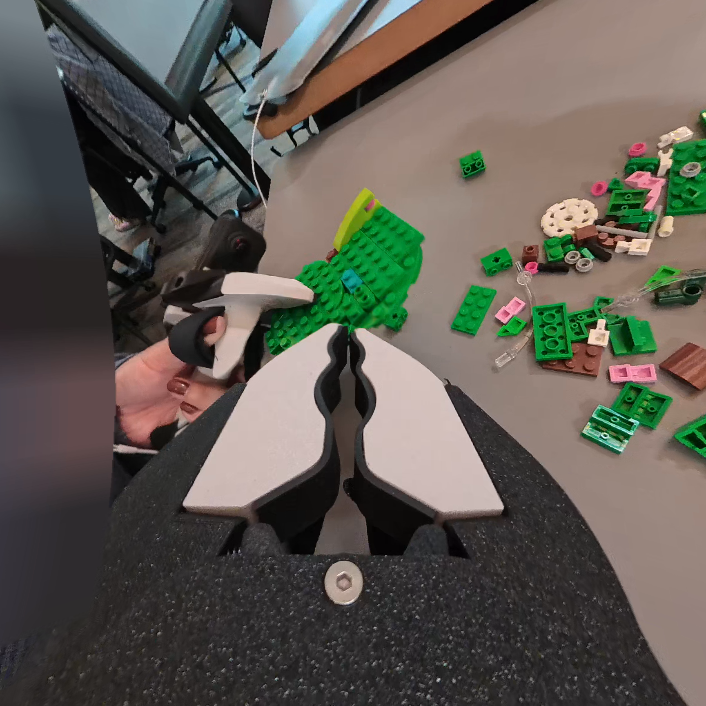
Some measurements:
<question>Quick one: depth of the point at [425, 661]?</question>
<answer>~42mm</answer>
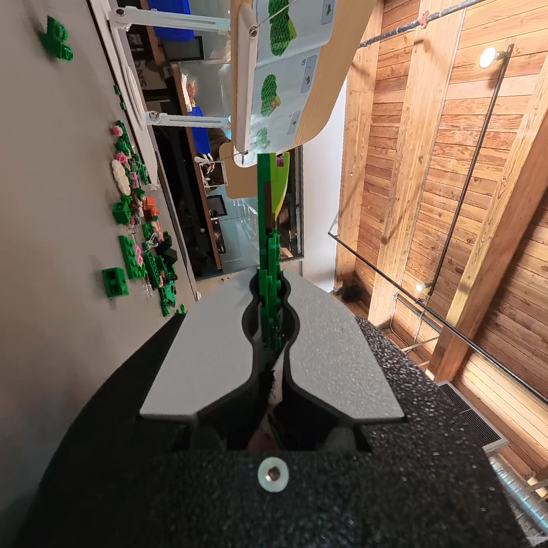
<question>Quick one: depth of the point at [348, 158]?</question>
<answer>~4154mm</answer>
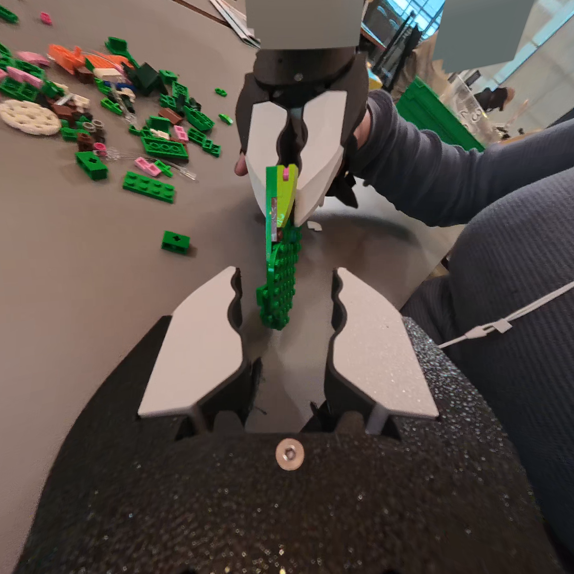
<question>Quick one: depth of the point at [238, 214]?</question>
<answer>~217mm</answer>
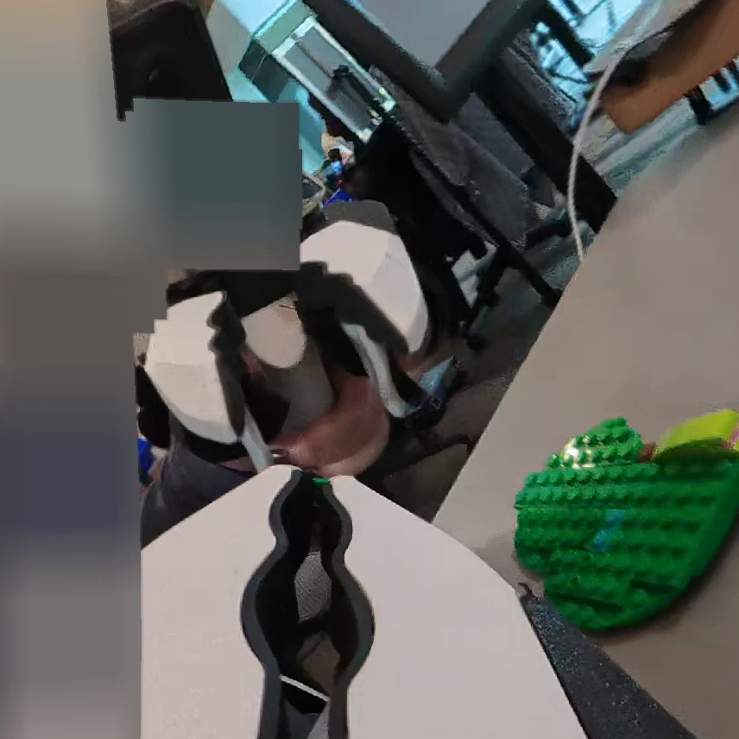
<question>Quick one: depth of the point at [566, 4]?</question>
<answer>~5575mm</answer>
